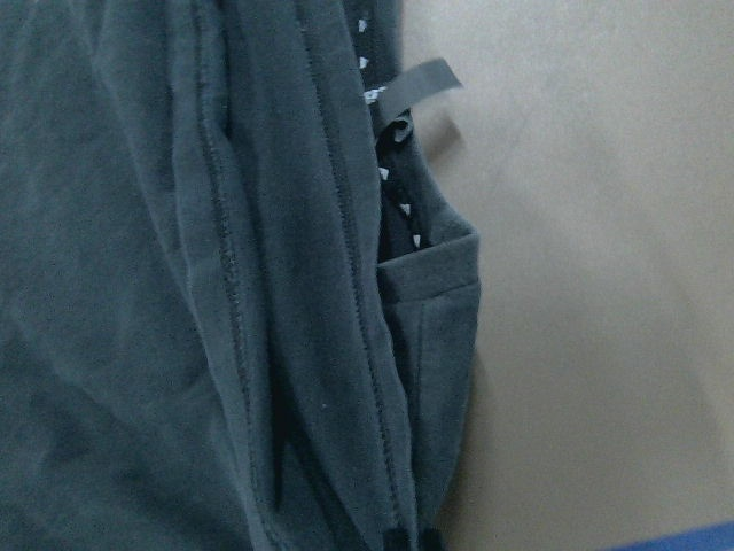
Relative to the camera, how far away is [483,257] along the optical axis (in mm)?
226

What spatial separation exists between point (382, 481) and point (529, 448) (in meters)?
0.069

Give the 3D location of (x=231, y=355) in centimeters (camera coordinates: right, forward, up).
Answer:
(-4.9, 19.0, -2.9)

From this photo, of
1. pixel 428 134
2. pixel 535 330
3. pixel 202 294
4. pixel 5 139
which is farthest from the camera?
pixel 5 139

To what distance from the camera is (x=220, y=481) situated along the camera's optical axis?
8.69 inches

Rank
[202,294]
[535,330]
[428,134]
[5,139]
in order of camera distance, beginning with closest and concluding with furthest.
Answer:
[202,294] < [535,330] < [428,134] < [5,139]

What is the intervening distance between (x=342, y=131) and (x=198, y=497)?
0.162 metres

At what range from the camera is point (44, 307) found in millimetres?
252

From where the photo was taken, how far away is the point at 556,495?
207mm

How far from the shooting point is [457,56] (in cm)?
24.0

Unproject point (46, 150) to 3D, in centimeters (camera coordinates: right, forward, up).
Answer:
(-16.0, 26.3, 6.1)

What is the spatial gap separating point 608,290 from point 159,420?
19.4cm

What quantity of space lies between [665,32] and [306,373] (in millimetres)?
200

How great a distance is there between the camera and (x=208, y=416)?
0.224 meters

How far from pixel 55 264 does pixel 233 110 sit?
12.0 cm

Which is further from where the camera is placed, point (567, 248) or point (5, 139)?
point (5, 139)

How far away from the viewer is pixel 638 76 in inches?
8.62

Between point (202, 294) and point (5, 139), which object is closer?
point (202, 294)

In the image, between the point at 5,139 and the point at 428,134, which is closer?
the point at 428,134

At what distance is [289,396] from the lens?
187 mm

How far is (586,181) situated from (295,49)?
129 millimetres

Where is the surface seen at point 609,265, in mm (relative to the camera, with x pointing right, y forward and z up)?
(97, 213, 3)

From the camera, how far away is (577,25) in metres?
0.228
